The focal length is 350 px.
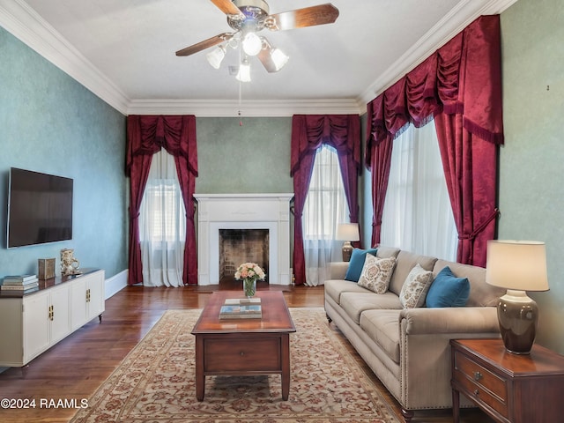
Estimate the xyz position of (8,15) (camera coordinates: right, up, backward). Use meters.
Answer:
(-2.44, 1.75, -3.17)

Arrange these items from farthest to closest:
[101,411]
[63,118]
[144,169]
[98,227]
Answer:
[144,169]
[98,227]
[63,118]
[101,411]

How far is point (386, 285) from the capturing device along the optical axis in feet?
12.1

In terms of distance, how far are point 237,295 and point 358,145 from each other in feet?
12.3

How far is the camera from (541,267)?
197 cm

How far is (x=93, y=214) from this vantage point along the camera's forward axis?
4.99 meters

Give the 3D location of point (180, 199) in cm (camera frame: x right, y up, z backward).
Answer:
(-179, 21, -623)

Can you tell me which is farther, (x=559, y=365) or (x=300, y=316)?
(x=300, y=316)

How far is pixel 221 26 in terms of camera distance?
3.62 metres

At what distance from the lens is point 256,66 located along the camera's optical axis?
4.62 metres

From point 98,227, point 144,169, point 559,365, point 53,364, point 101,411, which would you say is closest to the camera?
point 559,365

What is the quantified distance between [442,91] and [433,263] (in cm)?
169

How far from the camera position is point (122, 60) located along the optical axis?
4430 millimetres

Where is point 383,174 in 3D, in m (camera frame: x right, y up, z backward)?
(1.47, 0.54, -5.12)

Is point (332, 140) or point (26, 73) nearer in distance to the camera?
point (26, 73)

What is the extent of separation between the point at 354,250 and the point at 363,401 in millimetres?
2152

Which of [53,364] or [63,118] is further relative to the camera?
[63,118]

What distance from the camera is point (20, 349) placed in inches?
112

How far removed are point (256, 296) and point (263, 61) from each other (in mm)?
2186

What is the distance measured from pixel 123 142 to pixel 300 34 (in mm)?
3840

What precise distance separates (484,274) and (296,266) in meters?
3.86

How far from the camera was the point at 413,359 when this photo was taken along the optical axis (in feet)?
7.29

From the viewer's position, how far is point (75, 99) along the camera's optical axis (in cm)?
445
